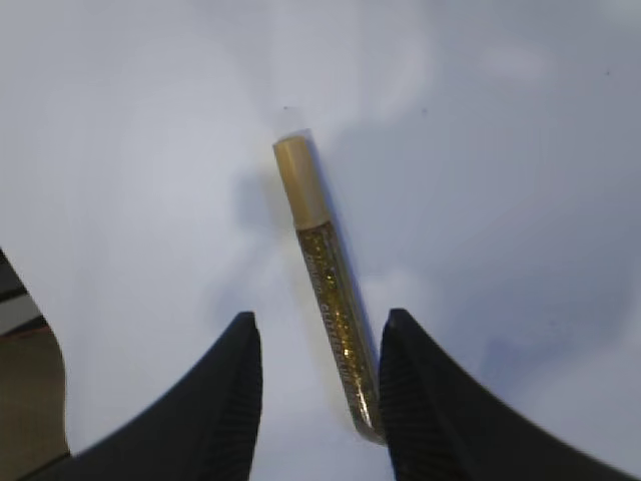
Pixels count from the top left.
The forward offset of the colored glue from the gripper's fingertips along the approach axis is 5.4 cm.
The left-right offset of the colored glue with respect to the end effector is 0.6 cm to the right.
